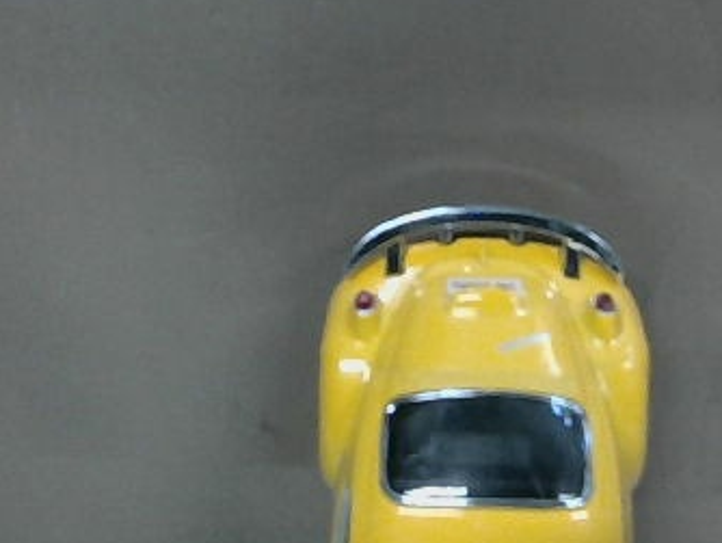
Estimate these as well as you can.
Measured in 3D, the distance from the spot at pixel (522, 282) to the spot at pixel (608, 111) is three centimetres.
Measured in 3D, the distance from the spot at pixel (509, 371) to the spot at pixel (132, 135) is seven centimetres.
Measured in 3D, the distance from the spot at pixel (29, 396) to the spot at pixel (308, 377) is five centimetres.
